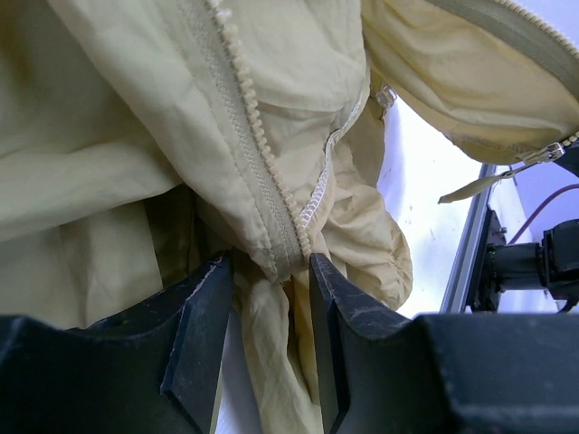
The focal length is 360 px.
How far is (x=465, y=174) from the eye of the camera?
501 millimetres

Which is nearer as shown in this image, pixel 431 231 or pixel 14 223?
pixel 14 223

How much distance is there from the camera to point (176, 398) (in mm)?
78

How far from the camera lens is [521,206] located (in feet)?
2.378

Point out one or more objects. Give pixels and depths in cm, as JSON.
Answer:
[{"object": "metal puller", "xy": [555, 151], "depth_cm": 20.5}]

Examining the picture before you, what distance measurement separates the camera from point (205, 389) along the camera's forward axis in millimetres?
105

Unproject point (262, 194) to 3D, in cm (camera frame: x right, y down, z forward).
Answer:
(-0.6, -0.8, 11.0)

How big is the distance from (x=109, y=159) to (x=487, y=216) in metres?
0.561

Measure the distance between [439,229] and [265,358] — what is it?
1.002 ft

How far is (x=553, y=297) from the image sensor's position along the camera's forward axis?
17.06 inches

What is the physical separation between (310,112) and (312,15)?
3.4 centimetres

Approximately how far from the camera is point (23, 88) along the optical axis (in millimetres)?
88

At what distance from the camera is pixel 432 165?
41.7 cm

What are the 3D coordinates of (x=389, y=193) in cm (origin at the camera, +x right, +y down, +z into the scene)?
(9.9, -2.5, 32.9)

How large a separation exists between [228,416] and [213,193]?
0.127 meters

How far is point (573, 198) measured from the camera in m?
0.662

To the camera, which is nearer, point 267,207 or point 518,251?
point 267,207

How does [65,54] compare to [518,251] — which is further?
[518,251]
